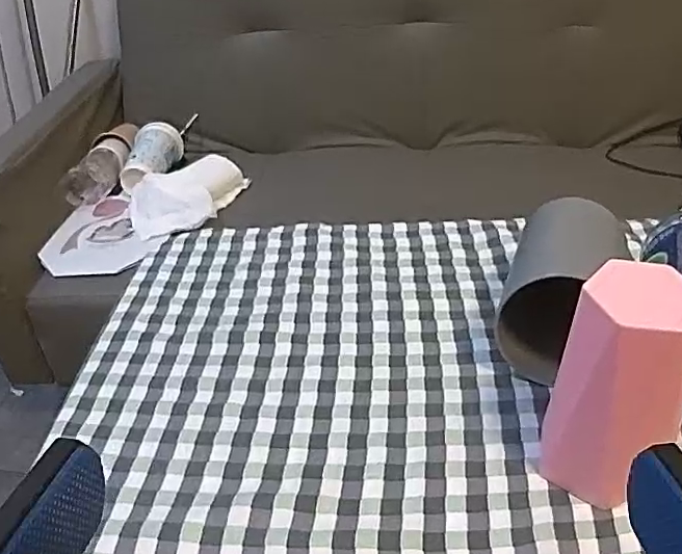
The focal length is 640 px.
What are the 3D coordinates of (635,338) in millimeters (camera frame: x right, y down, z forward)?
(107, 23, 215)

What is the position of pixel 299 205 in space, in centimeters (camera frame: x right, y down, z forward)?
(-6.3, -10.9, 97.3)

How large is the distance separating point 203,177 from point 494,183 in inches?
18.13

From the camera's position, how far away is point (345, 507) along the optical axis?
0.878 feet

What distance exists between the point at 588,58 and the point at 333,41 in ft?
1.552

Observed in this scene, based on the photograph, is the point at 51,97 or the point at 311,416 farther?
the point at 51,97

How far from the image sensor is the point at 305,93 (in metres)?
1.132

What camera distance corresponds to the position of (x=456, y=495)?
269 mm

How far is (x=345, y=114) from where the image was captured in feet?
3.743

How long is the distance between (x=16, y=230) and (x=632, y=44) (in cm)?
110.3

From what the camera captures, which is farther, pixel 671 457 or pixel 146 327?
pixel 146 327

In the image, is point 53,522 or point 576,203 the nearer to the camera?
point 53,522

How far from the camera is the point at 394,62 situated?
110.2 centimetres

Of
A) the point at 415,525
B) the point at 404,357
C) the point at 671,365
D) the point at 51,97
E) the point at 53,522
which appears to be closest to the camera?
the point at 53,522

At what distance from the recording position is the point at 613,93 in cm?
109.0

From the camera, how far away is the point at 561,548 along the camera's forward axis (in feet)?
0.781

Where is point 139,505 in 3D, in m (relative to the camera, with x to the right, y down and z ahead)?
(-0.092, 0.104, 0.270)

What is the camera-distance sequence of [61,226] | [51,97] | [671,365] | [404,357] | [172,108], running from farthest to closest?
[172,108] → [51,97] → [61,226] → [404,357] → [671,365]

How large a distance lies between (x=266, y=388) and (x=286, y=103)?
891 millimetres

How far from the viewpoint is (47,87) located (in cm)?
117.3

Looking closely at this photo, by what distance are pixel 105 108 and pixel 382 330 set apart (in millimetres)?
955

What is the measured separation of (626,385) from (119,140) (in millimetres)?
1028

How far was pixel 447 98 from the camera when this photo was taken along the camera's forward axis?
1.119 metres
